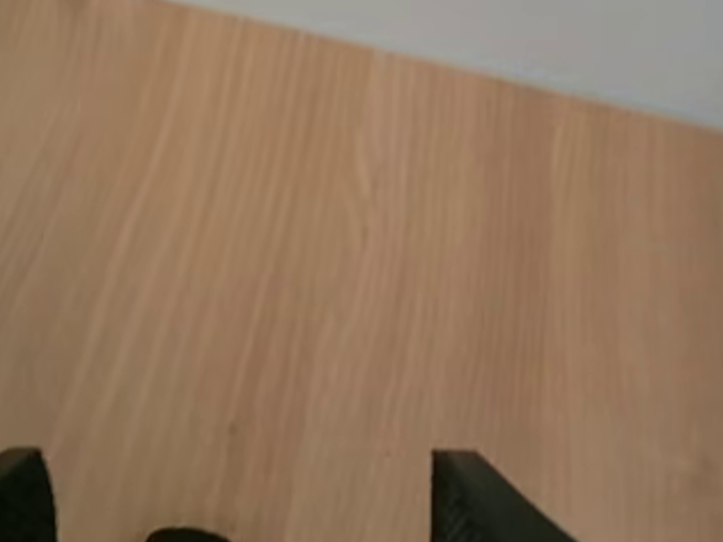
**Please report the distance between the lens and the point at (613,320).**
34.2 centimetres

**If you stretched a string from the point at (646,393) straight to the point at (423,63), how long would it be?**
16.8 centimetres

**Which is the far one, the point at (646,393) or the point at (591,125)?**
the point at (591,125)

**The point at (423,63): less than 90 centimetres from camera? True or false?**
true

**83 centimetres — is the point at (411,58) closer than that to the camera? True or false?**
true

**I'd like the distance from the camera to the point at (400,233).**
34.3 centimetres

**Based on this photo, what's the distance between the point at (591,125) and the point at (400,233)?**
10.9 centimetres

